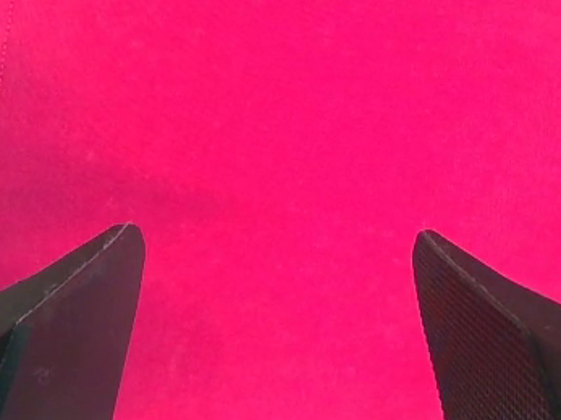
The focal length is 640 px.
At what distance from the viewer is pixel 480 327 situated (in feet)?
0.327

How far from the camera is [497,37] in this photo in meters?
0.236

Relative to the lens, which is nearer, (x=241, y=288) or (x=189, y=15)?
(x=189, y=15)

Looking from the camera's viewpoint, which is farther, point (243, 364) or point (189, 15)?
point (243, 364)

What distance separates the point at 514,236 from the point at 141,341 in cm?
15.1

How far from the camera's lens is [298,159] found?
230 mm

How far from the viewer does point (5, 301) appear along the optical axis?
0.098 m

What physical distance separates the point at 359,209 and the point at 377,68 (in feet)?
0.173

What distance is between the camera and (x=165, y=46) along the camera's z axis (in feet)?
0.692

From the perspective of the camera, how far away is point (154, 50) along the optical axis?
21.0 centimetres

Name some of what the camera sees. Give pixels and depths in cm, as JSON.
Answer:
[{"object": "cloth", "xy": [340, 65], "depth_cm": 22.5}]

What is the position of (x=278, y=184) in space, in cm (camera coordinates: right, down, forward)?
(-0.1, -0.9, 23.1)

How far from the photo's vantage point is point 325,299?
244 millimetres

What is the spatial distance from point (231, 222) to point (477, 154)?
9.8 cm

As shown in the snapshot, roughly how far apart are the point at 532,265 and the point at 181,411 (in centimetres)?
15.1

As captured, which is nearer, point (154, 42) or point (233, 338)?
point (154, 42)

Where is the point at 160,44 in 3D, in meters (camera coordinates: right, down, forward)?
(-0.040, -0.056, 0.210)

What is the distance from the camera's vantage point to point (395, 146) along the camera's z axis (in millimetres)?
237
